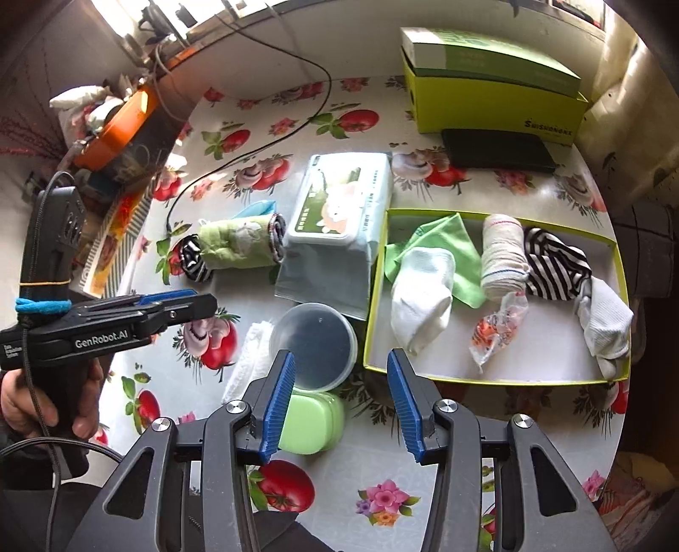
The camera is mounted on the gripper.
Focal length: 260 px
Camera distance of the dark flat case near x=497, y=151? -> approx. 10.4 inches
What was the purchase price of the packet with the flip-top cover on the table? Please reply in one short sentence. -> The price of the packet cannot be determined from the photo.
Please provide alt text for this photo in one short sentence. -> Gripper jaws extend over a table with a patterned cover, on which fabric items, boxes and containers are arranged.
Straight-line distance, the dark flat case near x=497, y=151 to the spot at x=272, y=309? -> approx. 13.8 inches
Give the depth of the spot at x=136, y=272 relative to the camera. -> approx. 15.1 inches
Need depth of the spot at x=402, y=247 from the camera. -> approx. 9.9 inches
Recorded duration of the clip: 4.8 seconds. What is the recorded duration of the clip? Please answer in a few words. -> 4.8 seconds
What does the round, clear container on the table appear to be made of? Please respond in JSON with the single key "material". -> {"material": "plastic"}
